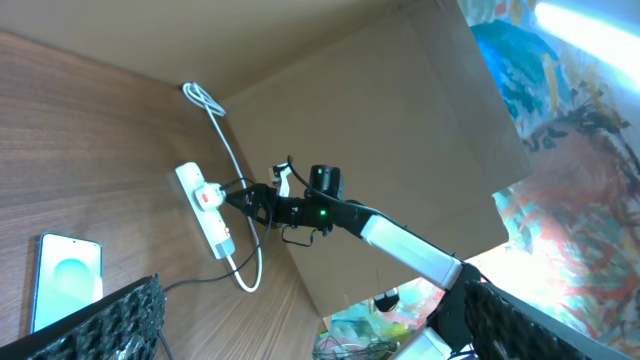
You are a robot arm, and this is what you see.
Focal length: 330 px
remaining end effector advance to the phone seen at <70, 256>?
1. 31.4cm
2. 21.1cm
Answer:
2. 21.1cm
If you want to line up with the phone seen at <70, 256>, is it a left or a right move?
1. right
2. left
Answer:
2. left
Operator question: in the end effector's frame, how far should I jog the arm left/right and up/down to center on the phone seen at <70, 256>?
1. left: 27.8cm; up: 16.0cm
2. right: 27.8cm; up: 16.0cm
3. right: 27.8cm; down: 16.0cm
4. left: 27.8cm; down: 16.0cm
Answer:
4. left: 27.8cm; down: 16.0cm
